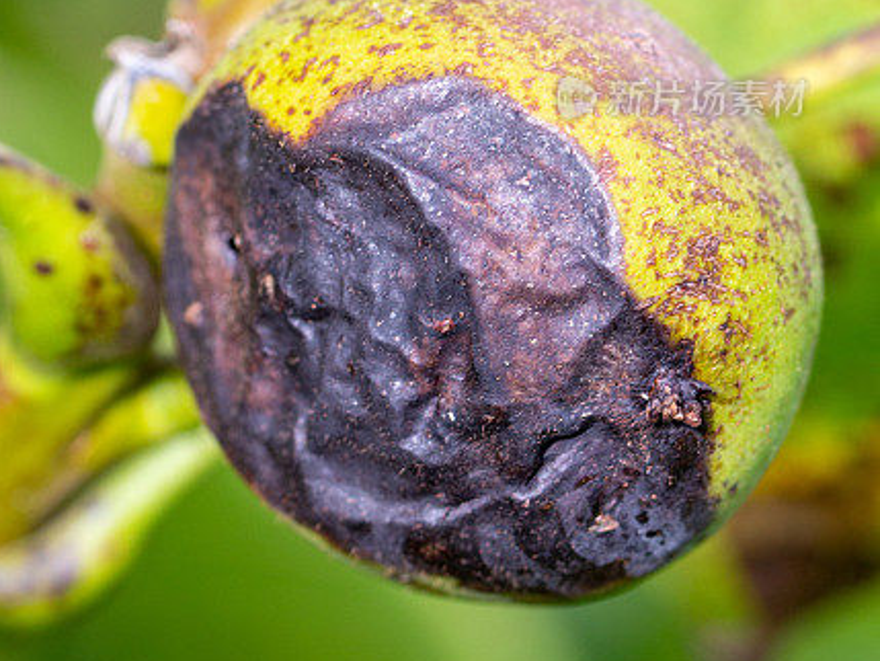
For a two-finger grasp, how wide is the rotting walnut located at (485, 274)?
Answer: 4.1cm, roughly.
